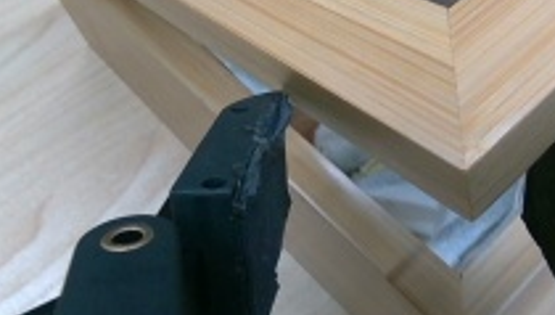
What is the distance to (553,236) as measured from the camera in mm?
92

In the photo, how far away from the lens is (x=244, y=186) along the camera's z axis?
3.22 inches

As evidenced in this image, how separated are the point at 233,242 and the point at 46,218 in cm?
18.2

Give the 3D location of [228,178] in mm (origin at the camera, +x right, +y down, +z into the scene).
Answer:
(-6, 3, 82)

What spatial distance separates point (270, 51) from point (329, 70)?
0.044 ft

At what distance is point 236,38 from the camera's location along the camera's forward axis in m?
0.115

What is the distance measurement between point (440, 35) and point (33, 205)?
19.8 centimetres

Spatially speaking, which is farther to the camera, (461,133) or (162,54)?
(162,54)

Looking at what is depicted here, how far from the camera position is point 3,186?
253mm

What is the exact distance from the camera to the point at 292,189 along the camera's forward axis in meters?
0.143

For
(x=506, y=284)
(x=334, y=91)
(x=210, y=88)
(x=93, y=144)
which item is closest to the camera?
(x=334, y=91)

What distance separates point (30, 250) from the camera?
23.4 cm

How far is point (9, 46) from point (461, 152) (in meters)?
0.273

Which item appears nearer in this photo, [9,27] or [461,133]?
[461,133]

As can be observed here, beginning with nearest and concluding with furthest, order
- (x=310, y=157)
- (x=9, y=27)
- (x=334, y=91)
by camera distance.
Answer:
(x=334, y=91)
(x=310, y=157)
(x=9, y=27)

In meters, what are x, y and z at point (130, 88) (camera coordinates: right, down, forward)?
(-0.064, -0.031, 0.270)

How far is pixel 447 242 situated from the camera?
0.149 m

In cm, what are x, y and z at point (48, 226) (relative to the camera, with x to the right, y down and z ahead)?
(-8.7, 2.7, 23.9)

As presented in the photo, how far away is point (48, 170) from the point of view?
0.253 m

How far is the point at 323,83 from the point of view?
9.7cm

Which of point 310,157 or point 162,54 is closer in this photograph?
point 310,157

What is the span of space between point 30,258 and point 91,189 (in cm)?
3.3
